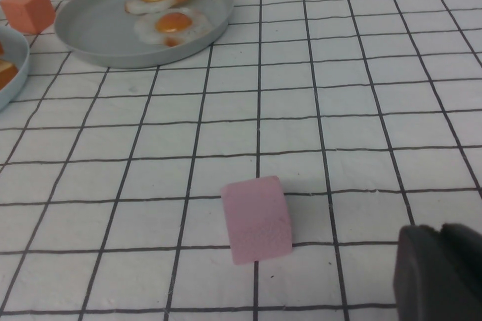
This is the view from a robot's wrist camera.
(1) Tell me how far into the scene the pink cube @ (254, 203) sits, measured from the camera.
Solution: 25.4 centimeters
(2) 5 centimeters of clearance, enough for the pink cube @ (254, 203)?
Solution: yes
